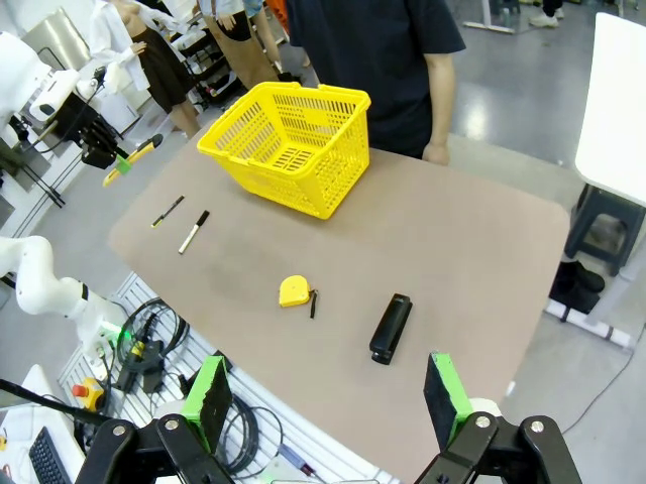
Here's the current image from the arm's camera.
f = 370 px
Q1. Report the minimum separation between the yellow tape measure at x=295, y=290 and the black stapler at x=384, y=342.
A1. approx. 16.0 centimeters

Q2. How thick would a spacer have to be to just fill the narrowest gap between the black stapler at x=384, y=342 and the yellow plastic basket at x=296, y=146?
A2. approx. 23.2 centimeters

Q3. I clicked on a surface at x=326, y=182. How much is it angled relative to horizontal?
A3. approx. 81 deg

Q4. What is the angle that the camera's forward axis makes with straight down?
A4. approx. 39 deg

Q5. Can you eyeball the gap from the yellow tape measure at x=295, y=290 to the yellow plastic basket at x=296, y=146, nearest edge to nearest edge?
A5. approx. 12.3 centimeters

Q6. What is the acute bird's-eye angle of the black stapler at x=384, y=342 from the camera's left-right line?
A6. approx. 65 deg

